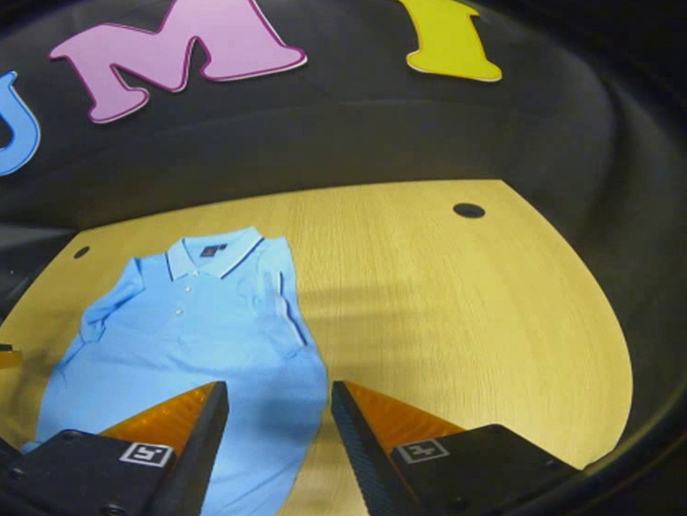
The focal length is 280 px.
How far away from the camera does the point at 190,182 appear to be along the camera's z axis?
511mm

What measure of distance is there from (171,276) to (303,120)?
1.238ft

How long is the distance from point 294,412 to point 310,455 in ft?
0.179

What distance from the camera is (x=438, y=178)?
580 millimetres

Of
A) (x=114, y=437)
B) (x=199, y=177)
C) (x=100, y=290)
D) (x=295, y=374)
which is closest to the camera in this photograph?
(x=114, y=437)

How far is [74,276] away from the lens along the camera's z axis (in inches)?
16.50

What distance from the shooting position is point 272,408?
0.232 metres

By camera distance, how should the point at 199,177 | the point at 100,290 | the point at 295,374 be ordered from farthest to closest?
the point at 199,177 > the point at 100,290 > the point at 295,374

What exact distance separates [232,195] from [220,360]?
1.389 ft

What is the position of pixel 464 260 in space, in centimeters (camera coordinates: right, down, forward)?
(18.5, -0.1, 38.7)

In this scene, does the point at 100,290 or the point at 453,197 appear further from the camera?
the point at 453,197

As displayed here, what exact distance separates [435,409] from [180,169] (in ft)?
2.018

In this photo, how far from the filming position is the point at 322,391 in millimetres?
249

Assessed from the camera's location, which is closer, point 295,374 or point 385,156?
point 295,374

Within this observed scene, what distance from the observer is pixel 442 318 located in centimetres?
31.1

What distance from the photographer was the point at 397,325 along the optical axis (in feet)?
1.014

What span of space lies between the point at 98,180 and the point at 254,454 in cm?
66.9

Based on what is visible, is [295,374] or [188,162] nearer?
[295,374]

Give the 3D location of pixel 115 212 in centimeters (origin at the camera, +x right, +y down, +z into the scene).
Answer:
(-55.9, -15.5, 52.5)

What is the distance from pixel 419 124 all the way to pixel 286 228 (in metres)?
0.345

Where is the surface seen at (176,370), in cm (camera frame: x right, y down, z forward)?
(-19.1, 15.1, 26.2)

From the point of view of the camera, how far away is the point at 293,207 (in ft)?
1.739

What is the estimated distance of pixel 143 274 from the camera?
0.399 metres
